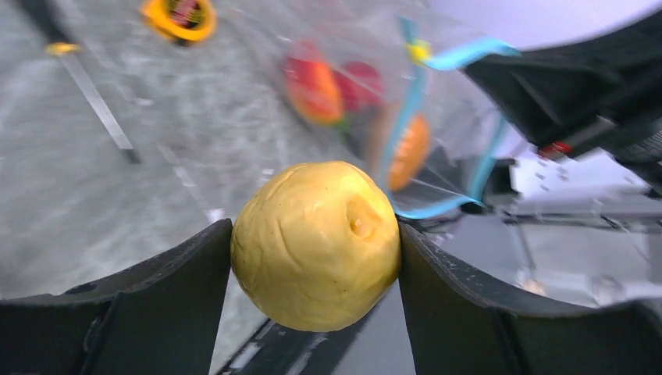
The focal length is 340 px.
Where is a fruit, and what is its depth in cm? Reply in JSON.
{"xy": [315, 246], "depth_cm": 11.3}
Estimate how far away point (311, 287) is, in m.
0.115
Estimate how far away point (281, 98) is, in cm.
41.2
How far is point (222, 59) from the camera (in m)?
0.364
